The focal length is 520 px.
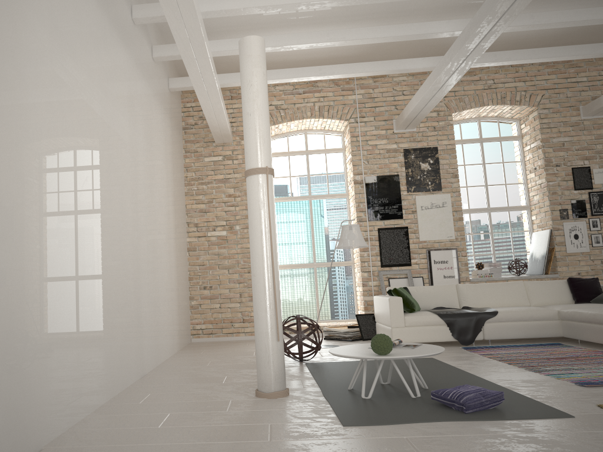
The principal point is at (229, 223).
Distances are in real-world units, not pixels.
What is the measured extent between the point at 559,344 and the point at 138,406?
5.29 m

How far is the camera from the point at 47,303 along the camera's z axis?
3.39m

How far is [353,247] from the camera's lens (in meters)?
7.59

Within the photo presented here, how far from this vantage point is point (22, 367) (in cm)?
301

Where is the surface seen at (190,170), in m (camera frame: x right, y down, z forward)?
(-0.70, -0.94, 9.44)

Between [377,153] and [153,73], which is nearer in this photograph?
[153,73]

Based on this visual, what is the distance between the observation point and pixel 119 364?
4.86 metres

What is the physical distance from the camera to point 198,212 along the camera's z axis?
9.35m

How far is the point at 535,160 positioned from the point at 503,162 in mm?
554

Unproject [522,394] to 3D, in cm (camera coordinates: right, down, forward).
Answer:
(221, 129, 396)

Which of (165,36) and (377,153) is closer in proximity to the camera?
(165,36)

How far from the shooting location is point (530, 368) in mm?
4953

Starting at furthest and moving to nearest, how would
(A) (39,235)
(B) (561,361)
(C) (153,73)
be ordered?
1. (C) (153,73)
2. (B) (561,361)
3. (A) (39,235)

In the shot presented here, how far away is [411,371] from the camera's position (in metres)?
4.10

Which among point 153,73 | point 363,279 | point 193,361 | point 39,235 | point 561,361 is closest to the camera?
point 39,235

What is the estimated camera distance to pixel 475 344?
6941 millimetres

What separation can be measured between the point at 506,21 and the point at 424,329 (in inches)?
147

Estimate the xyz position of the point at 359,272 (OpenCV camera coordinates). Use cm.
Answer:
(228, 87, 920)

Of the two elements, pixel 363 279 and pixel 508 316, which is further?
pixel 363 279

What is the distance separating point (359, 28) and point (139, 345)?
495cm

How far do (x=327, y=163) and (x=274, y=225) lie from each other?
5.80m

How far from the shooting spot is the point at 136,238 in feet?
19.0

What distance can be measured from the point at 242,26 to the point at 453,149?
4.23 m
